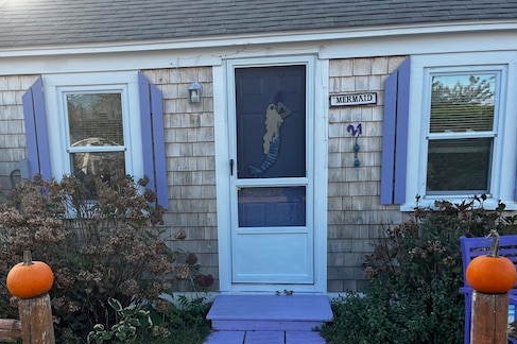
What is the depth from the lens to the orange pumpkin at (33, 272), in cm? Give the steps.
Edge pixels: (44, 262), (16, 298)
Physical span across the view ≈ 19.7 cm
Span in pixels = √((44 - 16)² + (298 - 262)²) = 46 px
Focal length ≈ 500 px
Distance from the camera = focal length × physical span / span in pixels = 500 × 19.7 / 46 = 214.1 cm
